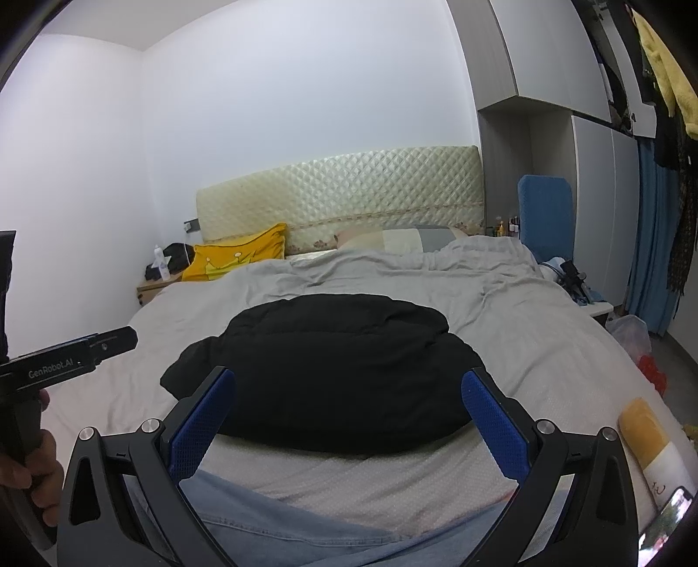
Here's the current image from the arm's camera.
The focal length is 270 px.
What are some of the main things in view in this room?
Bed, headboard, folded black padded item, yellow pillow, cabinets, blue chair back, hanging clothes, phone
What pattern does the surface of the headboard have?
The headboard has a quilted diamond pattern.
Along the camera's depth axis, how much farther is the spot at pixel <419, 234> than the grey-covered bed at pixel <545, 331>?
Approximately 26.5 inches
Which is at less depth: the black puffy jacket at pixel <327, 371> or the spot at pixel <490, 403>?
The spot at pixel <490, 403>
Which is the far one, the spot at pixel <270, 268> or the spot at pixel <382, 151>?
The spot at pixel <382, 151>
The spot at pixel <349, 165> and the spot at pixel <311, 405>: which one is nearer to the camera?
The spot at pixel <311, 405>
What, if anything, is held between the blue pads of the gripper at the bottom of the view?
Nothing; the gripper is open
